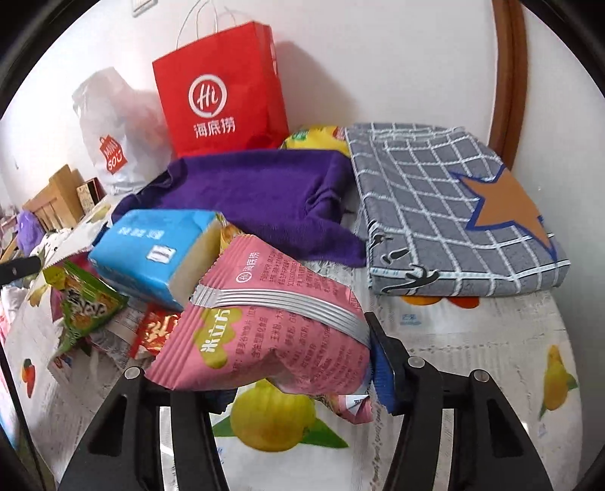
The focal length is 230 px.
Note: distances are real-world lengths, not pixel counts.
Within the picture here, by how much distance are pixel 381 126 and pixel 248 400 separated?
435 millimetres

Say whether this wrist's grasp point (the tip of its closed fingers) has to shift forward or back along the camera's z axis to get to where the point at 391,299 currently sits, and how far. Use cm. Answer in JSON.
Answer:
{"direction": "forward", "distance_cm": 5.2}

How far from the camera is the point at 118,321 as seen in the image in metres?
0.152

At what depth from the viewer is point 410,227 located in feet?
0.620

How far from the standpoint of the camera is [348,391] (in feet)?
0.258

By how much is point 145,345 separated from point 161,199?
301mm

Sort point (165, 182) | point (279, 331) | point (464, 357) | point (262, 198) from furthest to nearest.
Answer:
1. point (165, 182)
2. point (262, 198)
3. point (464, 357)
4. point (279, 331)

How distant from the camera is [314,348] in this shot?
71 mm

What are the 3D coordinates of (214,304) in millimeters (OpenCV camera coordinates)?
(-31, 16, 71)

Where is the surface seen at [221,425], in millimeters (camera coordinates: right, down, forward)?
(-57, 110, 115)

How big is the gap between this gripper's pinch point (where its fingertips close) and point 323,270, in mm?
86

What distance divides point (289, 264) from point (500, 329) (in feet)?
0.628

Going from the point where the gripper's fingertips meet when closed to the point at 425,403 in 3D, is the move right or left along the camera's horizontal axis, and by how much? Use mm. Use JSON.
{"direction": "right", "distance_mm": 34}

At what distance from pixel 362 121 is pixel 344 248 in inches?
13.45

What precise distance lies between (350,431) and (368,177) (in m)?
0.226

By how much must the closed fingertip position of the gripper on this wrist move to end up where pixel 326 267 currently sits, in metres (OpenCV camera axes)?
(0.016, -0.027, 0.084)

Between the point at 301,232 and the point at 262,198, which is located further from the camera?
the point at 262,198

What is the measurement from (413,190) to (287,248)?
16.4 centimetres

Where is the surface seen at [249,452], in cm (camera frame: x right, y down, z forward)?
(-3.6, 12.0, 10.2)

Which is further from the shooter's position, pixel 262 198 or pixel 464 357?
pixel 262 198

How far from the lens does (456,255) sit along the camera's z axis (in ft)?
0.565

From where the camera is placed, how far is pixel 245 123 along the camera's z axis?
0.341 metres

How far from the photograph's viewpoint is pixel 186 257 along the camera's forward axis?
155 millimetres

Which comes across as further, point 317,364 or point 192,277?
point 192,277

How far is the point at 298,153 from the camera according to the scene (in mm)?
353

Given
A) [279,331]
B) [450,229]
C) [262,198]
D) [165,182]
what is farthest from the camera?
[165,182]

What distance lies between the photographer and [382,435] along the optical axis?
10.6 centimetres
